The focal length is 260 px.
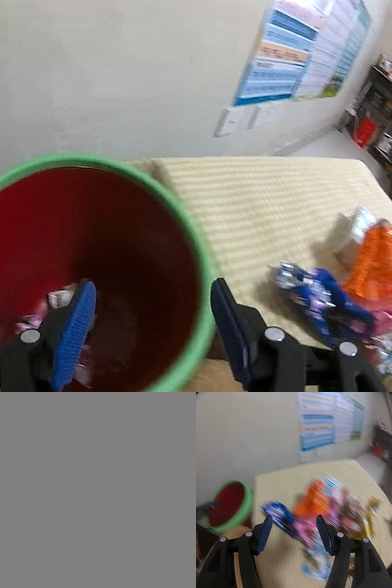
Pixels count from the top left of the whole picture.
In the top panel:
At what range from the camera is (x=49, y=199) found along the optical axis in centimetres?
25.4

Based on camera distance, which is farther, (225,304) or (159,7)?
(159,7)

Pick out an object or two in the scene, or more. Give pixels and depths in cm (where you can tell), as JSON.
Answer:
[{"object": "plain off-white wall", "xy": [54, 49], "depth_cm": 25.3}, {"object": "blue-and-white printed chart", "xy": [305, 45], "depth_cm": 69.3}, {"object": "orange packet", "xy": [378, 266]}, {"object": "blue foil packet", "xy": [318, 296], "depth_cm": 21.8}, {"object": "cream-and-yellow checked cloth", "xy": [276, 202], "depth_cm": 34.7}]

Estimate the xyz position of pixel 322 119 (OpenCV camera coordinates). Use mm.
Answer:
(830, -502, 1508)

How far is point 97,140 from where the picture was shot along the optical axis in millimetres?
420

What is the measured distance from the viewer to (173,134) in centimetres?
56.6

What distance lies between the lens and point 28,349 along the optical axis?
5.5cm

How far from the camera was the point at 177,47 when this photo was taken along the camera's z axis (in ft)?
1.30

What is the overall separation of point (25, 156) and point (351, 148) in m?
2.29

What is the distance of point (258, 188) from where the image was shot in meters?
0.35

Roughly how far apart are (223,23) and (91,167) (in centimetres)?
38.0

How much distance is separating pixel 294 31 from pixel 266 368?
0.78m

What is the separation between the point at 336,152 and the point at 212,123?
1.48 meters

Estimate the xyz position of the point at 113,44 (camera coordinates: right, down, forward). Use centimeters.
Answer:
(-10.6, -21.6, 31.0)

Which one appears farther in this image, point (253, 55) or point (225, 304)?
point (253, 55)

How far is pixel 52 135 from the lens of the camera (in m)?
0.34

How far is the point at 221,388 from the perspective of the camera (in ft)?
0.49

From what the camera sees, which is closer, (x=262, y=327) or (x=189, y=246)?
(x=262, y=327)
